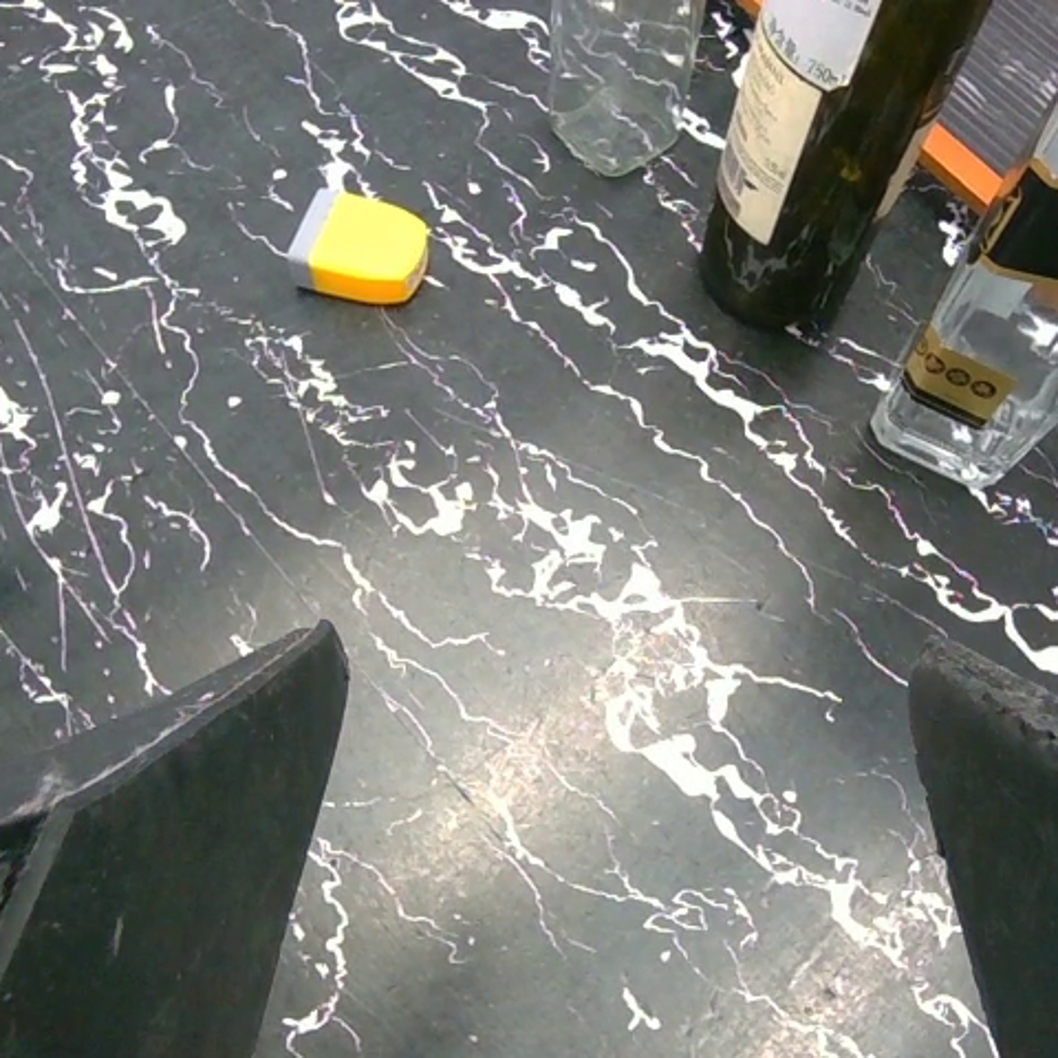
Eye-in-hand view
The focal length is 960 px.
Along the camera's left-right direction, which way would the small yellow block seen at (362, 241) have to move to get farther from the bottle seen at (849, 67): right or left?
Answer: left
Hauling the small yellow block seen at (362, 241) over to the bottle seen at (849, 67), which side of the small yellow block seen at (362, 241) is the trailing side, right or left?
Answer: left
